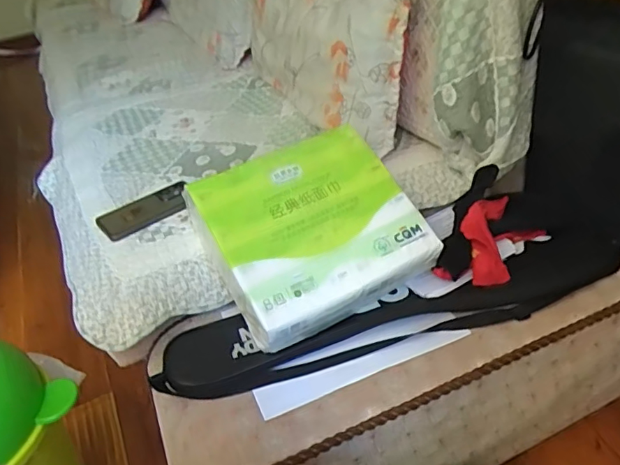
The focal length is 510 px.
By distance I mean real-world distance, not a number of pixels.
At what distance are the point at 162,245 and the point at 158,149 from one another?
0.364 meters

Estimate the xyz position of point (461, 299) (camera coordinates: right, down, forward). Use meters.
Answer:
(0.219, 0.096, 0.741)

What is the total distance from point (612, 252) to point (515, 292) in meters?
0.187

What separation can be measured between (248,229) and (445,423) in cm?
37.9

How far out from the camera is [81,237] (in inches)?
33.55

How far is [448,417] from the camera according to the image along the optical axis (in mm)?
700

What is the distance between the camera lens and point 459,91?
78.3 cm

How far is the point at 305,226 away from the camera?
71.4cm

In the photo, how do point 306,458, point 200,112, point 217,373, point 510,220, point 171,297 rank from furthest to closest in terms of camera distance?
point 200,112 → point 510,220 → point 171,297 → point 217,373 → point 306,458

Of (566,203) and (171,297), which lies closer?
(171,297)

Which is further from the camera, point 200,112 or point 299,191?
point 200,112

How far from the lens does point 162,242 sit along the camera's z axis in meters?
0.785

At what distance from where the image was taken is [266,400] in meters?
0.648

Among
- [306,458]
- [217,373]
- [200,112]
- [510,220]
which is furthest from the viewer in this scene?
[200,112]

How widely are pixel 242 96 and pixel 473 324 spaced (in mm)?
855

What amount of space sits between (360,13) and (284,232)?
41.2 centimetres

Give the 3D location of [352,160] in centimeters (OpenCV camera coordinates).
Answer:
(6.6, -11.0, 78.7)

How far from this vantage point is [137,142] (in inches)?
43.60

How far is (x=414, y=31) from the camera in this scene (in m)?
0.880

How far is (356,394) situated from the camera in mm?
636

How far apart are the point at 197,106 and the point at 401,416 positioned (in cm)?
86.2

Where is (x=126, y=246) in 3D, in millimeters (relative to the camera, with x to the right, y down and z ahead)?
(-282, 22, 791)
